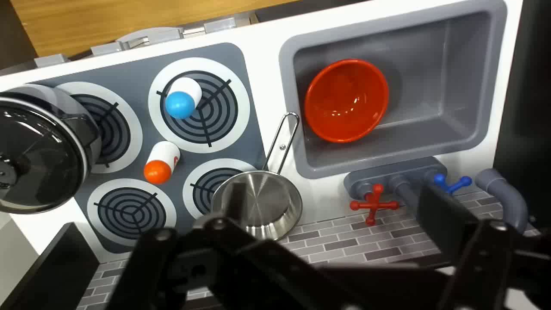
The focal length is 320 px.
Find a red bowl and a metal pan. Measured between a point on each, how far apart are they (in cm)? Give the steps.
Red bowl: pixel (347, 94), depth: about 43.8 cm
Metal pan: pixel (268, 216), depth: about 44.4 cm
Offset across the image: about 20.3 cm
Depth offset = 44.4 - 43.8 = 0.6 cm
Straight-line distance = sqrt(offset across the image^2 + depth offset^2) = sqrt(20.3^2 + 0.6^2) = 20.3 cm
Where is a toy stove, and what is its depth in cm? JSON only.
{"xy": [129, 206], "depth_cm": 43.4}
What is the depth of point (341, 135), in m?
0.429
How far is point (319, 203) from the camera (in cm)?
45.2
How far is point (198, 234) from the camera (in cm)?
11.6
